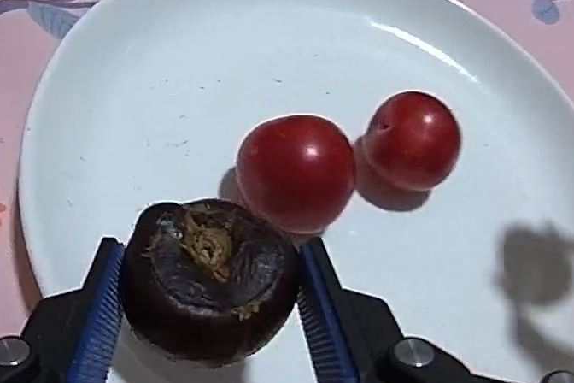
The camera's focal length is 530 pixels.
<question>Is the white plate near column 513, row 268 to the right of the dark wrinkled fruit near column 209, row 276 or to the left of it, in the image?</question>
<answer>right</answer>
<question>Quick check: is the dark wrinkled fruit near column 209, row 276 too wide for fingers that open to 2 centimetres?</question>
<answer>Yes.</answer>
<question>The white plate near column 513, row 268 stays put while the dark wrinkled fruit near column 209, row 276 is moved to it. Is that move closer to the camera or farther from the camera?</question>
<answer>farther</answer>
